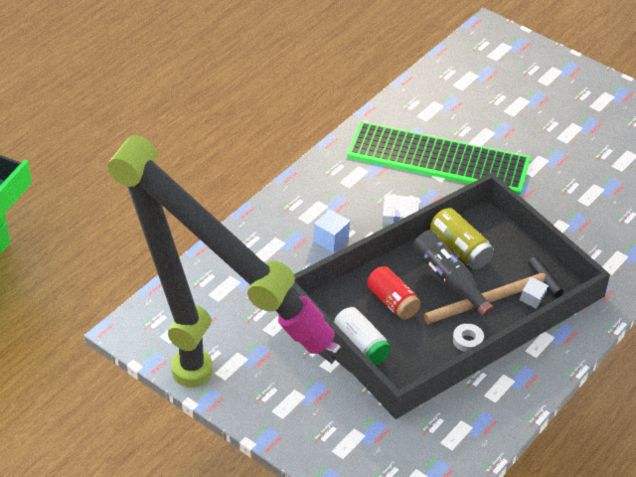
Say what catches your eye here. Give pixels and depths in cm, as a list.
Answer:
- keyboard [436, 156]: 355.5 cm

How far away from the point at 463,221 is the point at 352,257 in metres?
0.275

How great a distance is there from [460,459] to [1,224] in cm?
184.5

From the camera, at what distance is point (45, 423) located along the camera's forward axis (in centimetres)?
388.5

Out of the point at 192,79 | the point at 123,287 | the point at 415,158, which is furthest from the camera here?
the point at 192,79

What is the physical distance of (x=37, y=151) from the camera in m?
4.631

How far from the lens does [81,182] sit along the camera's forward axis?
4537 millimetres

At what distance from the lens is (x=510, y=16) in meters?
5.182

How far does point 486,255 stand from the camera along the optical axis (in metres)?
3.291

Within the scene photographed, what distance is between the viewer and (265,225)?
3.402 meters

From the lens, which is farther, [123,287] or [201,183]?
[201,183]

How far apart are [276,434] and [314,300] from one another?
0.376 metres

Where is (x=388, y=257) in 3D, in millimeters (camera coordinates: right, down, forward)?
(161, 44, 3333)

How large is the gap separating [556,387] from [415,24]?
232.2cm

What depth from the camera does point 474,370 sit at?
10.159ft

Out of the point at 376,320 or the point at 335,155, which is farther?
the point at 335,155

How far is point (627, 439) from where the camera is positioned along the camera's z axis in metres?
3.892

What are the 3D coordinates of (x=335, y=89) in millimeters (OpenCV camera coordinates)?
(58, -499, 4877)
